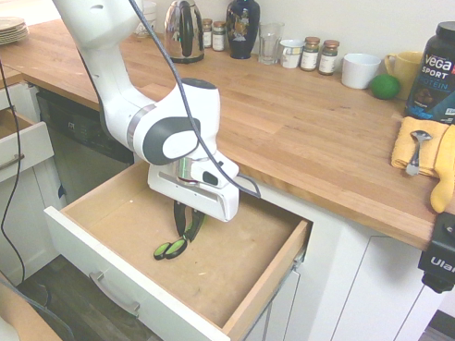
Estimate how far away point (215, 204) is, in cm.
66.9
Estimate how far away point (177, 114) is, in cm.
56.8
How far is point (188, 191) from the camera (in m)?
0.700
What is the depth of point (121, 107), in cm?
60.6
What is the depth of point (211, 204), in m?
0.675
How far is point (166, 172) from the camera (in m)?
0.717
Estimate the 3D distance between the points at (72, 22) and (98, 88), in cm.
16.7
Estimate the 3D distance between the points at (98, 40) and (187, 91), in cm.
18.9
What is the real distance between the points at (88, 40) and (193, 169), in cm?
30.0
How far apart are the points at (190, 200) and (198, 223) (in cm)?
6.2
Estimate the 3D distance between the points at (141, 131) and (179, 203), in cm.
23.9
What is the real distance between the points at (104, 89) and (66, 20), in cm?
16.1
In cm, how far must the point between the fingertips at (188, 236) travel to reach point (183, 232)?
1.4
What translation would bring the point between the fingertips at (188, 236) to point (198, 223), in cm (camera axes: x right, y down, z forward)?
2.0, -3.7, -3.8
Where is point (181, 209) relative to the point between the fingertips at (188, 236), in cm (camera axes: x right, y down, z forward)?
-1.4, -6.5, -3.5
